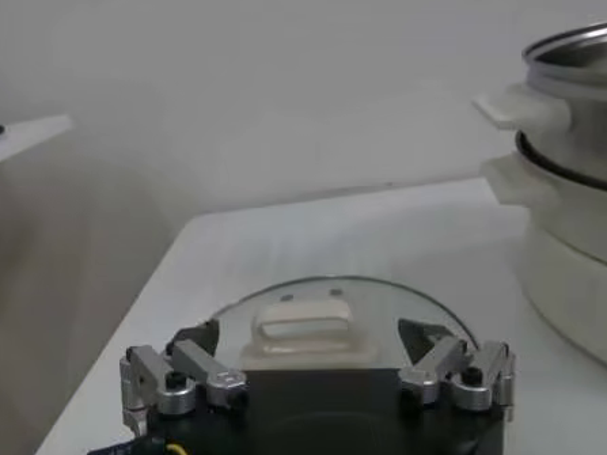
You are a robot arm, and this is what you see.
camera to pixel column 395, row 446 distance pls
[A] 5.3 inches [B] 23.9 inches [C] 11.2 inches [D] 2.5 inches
A
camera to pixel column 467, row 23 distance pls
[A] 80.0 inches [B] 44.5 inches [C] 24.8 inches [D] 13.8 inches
C
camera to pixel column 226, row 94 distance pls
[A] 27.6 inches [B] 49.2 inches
A
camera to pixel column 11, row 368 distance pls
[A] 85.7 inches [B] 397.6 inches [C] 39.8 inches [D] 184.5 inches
C
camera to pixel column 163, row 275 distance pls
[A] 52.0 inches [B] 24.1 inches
B
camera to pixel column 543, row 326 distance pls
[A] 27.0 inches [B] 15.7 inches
B
